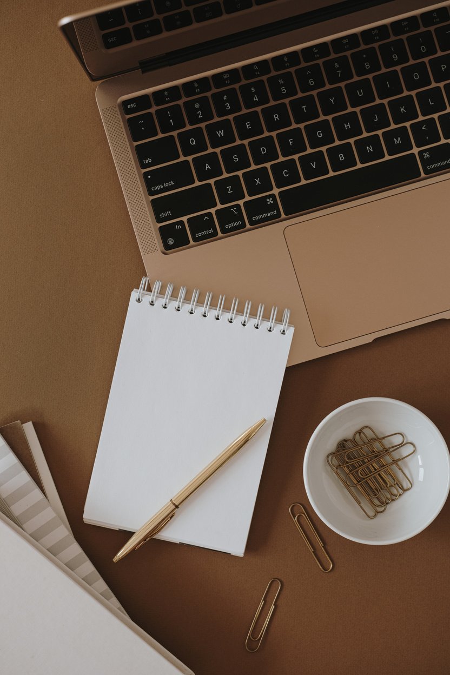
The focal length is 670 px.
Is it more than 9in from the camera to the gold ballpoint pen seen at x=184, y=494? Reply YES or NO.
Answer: YES
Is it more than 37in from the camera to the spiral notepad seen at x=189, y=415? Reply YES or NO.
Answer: NO
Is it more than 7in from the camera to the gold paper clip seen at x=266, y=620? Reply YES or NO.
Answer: YES
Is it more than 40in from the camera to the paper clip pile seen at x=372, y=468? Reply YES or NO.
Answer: NO
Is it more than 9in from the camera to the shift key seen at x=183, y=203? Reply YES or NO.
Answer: YES
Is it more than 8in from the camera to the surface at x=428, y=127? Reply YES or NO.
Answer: YES
